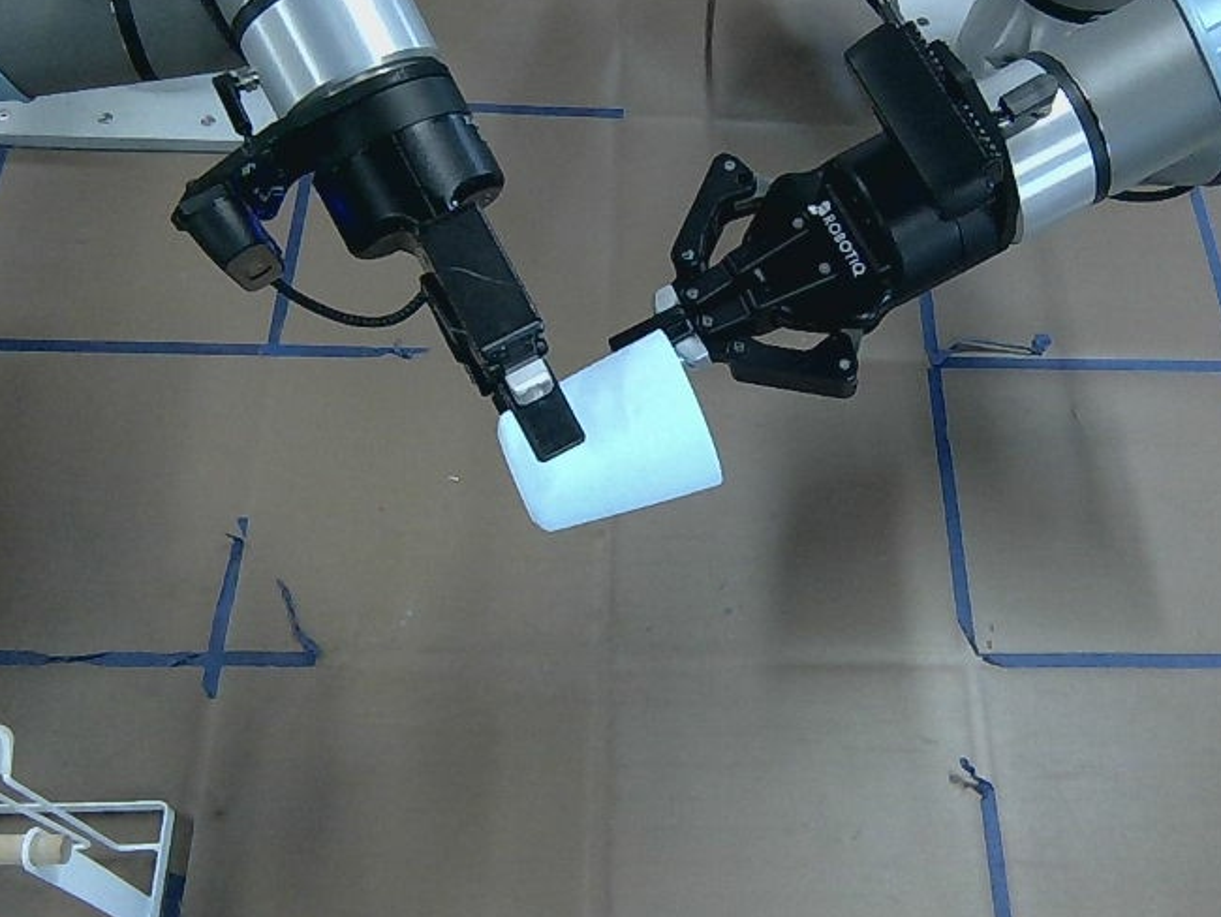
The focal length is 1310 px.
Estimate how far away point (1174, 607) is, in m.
0.894
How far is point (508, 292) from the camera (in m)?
0.508
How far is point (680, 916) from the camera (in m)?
0.773
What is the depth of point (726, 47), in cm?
113.2
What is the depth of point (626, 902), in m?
0.776
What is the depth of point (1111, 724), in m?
0.847
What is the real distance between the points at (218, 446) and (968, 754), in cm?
55.2
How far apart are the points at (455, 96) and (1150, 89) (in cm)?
30.3
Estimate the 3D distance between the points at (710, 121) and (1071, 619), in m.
0.506
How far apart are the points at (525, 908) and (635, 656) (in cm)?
17.2
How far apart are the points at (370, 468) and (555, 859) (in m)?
0.301
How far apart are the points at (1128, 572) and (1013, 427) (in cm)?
13.2
